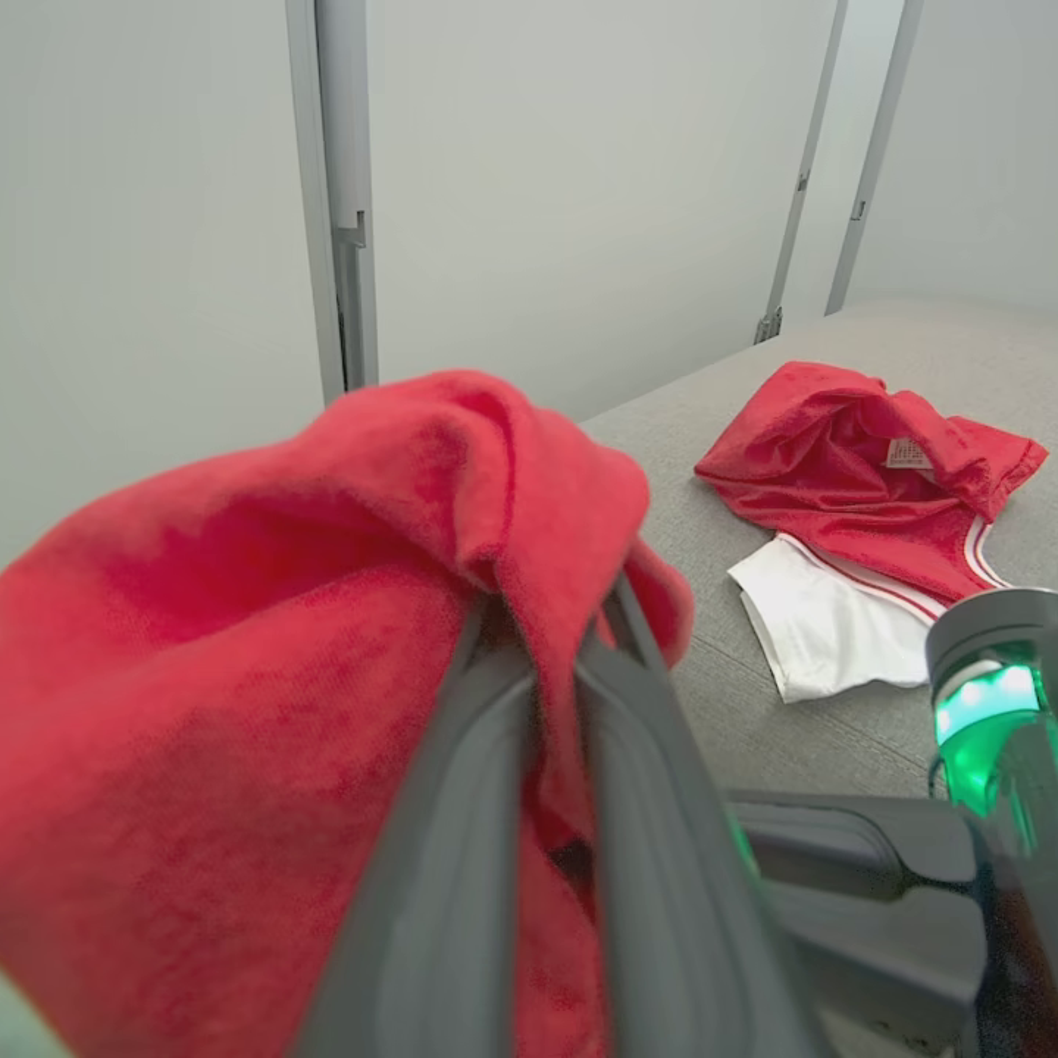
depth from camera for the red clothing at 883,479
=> 47.2 cm
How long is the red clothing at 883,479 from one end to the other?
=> 18.0 cm
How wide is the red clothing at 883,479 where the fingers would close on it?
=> 10.7 cm
